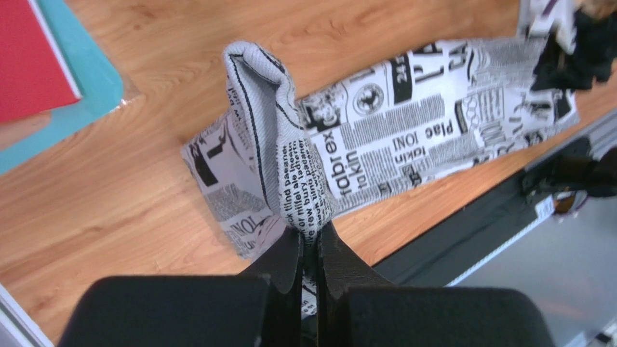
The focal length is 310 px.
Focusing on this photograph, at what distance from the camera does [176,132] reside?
39.8 centimetres

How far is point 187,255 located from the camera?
42.3cm

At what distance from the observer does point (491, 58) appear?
0.490 m

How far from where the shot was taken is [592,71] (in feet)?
1.271

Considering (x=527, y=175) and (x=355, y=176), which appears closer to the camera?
(x=355, y=176)

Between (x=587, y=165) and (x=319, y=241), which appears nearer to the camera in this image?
(x=319, y=241)

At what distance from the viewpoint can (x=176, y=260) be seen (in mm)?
420

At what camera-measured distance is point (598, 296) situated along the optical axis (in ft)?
2.384

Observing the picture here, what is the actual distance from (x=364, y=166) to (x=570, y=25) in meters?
0.301

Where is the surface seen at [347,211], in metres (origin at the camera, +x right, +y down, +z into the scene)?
(0.052, 0.053, 0.477)

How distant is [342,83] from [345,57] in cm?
5.4

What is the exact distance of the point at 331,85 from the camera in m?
0.454

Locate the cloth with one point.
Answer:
[275, 144]

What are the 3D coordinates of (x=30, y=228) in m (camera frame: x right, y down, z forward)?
(-0.330, 0.061, 0.362)

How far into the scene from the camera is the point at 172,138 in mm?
397

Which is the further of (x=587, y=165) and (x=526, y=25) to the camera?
(x=587, y=165)

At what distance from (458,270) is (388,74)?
38.0 cm

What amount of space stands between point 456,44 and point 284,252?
50.2 centimetres
